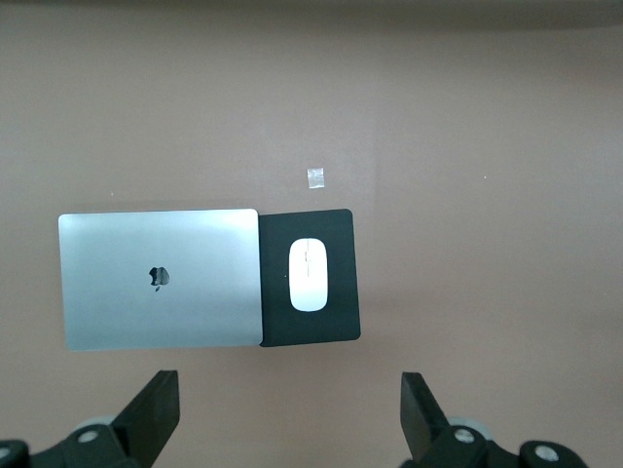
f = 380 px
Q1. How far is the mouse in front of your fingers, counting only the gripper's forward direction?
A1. 0.421 metres

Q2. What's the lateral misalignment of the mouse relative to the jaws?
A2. right by 0.001 metres

